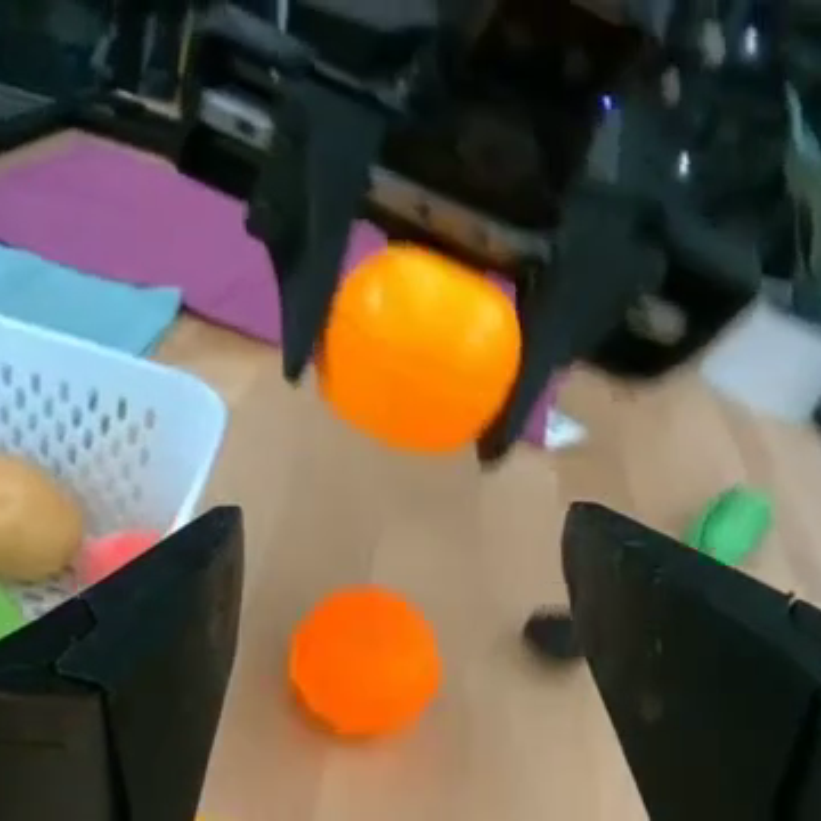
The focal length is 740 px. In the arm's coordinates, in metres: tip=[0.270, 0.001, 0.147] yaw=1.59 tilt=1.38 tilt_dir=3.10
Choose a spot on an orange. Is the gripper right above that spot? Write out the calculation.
Orange: pixel (363, 651)
Going straight down, the gripper lands: below the image
Offset right in the image ~ 0.041 m
Offset up in the image ~ 0.090 m
Image right, in the arm's axes = (cos(yaw), sin(yaw)) = (cos(1.59), sin(1.59)) = (-0.019, 1.000)
Image up, in the arm's axes = (-sin(yaw), cos(yaw)) = (-1.000, -0.019)
Move = offset right * image right + offset up * image up = 0.041 * (-0.019, 1.000) + 0.090 * (-1.000, -0.019) = (-0.091, 0.039) m
New position = tip + move = (0.270, 0.001) + (-0.091, 0.039) = (0.179, 0.040) m
Distance to move = sqrt((-0.091)**2 + 0.039**2) = 0.099 m
Lined up (within 0.02 m)? 0.099 >= 0.02, so no
